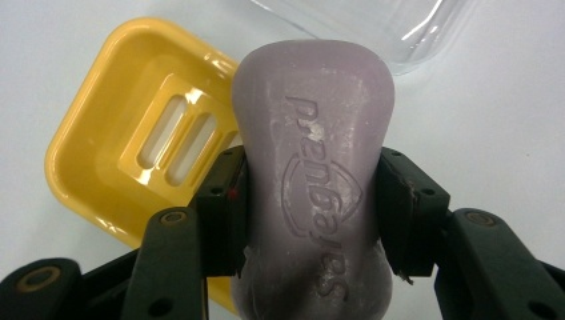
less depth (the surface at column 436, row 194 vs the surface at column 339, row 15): the surface at column 436, row 194
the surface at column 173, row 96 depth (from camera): 14.6 centimeters
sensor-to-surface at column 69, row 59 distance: 15.8 centimeters
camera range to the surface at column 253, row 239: 8.4 centimeters
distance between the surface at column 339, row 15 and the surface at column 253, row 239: 12.3 centimeters
